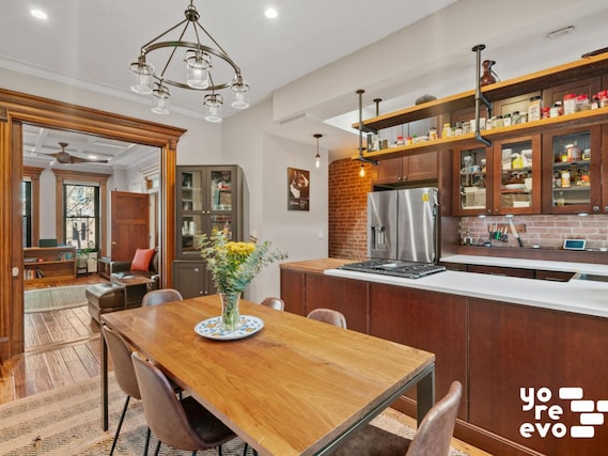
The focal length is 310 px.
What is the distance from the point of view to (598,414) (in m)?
1.45

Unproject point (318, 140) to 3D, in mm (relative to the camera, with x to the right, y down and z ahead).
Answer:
(204, -1195, 4283)

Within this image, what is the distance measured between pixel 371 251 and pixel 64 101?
12.7 ft

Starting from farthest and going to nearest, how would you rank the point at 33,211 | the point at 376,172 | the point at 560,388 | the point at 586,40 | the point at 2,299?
the point at 33,211 → the point at 376,172 → the point at 2,299 → the point at 586,40 → the point at 560,388

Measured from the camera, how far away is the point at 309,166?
445cm

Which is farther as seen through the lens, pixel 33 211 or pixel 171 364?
pixel 33 211

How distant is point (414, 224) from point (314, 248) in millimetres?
1394

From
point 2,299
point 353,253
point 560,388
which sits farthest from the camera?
point 353,253

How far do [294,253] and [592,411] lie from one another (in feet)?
10.3

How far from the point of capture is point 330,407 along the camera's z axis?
0.92m

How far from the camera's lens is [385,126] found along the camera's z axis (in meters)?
2.70

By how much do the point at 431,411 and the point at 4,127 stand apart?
3.96m

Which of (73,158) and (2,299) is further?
(73,158)

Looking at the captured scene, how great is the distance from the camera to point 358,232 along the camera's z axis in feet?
17.0

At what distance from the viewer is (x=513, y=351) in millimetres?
1670

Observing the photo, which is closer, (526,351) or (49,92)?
(526,351)

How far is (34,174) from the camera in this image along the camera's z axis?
6894mm

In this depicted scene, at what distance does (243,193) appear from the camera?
157 inches

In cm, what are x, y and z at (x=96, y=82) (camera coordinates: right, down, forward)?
(-217, -152, 328)

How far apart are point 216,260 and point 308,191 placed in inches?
118

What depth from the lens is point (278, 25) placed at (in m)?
2.35

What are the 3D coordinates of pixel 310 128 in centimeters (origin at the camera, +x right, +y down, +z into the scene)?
(8, -118, 373)

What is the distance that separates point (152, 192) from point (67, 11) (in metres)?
4.85
